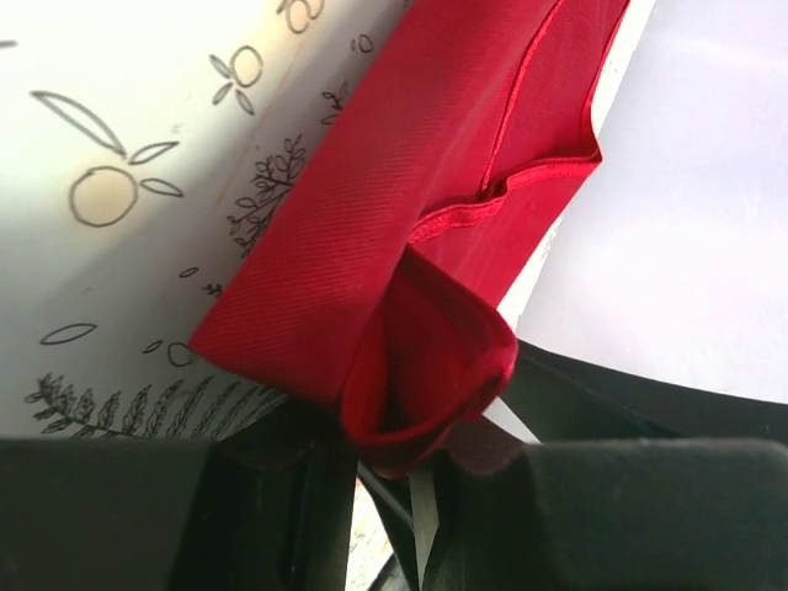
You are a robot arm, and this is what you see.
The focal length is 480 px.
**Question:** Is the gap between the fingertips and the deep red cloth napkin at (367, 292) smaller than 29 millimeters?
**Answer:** No

